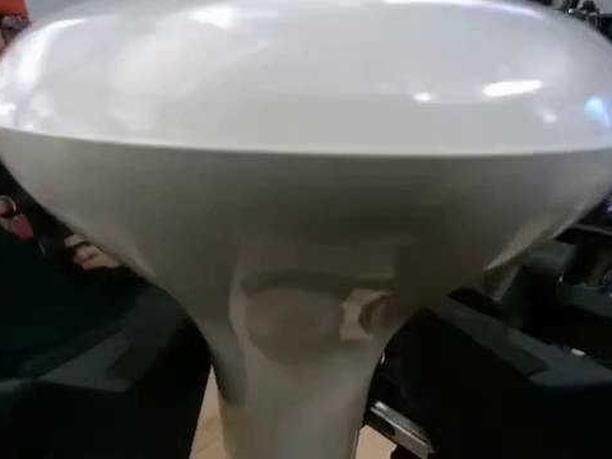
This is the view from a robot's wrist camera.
1. depth of the spot at [107, 347]
About 67 millimetres.
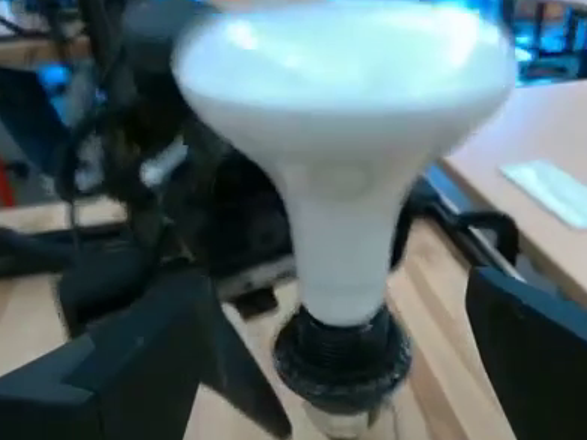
2. depth of the spot at [113, 259]
About 211 millimetres.
